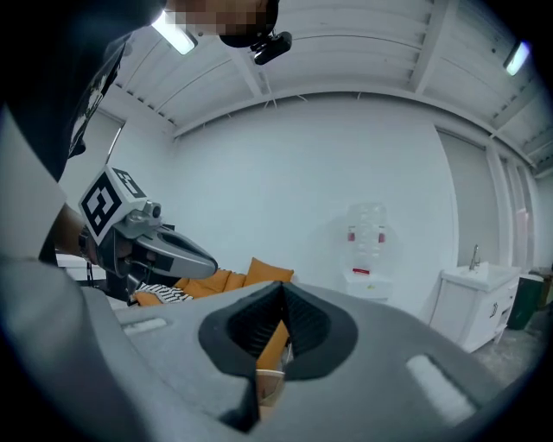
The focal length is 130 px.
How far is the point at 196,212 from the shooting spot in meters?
1.63

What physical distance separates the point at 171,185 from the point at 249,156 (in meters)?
1.73

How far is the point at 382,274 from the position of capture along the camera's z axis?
722 mm

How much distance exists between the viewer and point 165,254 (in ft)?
0.40

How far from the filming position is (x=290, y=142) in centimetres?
133.7

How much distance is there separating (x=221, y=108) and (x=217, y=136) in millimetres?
474

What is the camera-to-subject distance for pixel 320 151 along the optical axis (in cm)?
122.1

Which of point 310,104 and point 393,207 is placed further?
point 310,104

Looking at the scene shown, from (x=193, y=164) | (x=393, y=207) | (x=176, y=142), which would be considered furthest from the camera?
(x=176, y=142)

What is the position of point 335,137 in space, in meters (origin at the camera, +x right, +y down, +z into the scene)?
(0.604, -0.849, 1.188)

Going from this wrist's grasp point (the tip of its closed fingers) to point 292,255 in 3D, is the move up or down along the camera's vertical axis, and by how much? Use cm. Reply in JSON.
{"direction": "down", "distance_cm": 30.9}

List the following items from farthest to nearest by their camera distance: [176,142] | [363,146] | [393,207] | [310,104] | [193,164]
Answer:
1. [176,142]
2. [193,164]
3. [310,104]
4. [363,146]
5. [393,207]

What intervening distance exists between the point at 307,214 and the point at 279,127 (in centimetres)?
114.9

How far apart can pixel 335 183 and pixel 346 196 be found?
156 millimetres

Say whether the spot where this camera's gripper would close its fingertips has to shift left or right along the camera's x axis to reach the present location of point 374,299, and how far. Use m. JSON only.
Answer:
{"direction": "right", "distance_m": 0.618}

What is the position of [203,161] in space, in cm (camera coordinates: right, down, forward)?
(-117.7, -87.5, 175.3)

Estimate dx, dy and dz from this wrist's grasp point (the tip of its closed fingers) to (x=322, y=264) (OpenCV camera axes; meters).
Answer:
(0.394, 0.369, 0.967)

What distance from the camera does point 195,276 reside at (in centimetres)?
13.9

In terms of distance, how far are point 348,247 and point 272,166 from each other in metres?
1.09

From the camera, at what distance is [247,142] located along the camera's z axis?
1528 millimetres

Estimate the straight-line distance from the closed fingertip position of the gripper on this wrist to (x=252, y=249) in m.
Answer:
1.25

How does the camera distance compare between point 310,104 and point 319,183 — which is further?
point 310,104

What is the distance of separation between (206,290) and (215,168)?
1.52m

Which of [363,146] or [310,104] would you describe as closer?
[363,146]

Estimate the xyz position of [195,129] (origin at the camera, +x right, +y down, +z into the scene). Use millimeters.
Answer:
(-1673, -1753, 2035)

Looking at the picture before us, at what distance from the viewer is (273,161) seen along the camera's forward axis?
1365mm

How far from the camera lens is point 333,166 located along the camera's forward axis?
3.808 ft
